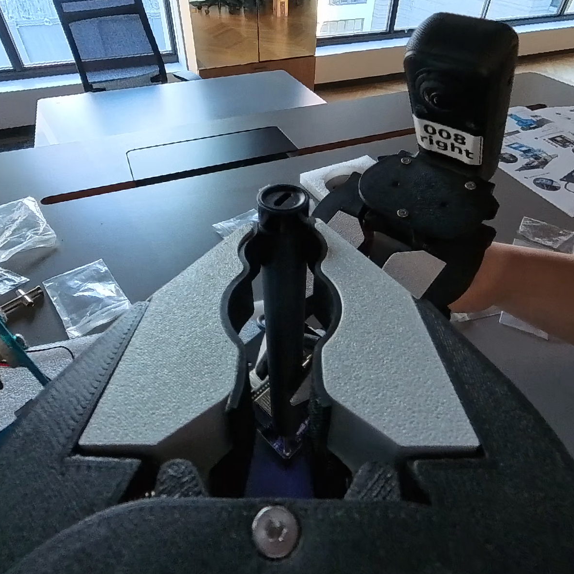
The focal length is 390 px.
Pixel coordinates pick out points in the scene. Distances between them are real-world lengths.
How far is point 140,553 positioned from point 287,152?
0.611 metres

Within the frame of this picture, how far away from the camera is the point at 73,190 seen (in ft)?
1.694

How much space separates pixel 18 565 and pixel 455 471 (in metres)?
0.061

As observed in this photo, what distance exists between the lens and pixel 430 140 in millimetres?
217

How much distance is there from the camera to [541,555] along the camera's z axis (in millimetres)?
54

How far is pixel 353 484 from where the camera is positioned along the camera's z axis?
6.1 centimetres

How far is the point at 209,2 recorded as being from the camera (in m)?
2.458

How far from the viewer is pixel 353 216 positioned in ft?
0.726

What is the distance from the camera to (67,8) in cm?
181.8

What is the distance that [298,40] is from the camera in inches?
111.61

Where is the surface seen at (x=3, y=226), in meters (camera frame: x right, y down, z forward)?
(-0.332, -0.075, 0.449)

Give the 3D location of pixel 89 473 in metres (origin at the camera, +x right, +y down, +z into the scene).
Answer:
(-0.031, 0.028, 0.063)

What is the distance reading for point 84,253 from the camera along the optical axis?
0.430m

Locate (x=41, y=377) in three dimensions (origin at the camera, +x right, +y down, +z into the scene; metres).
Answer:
(-0.072, 0.025, 0.115)
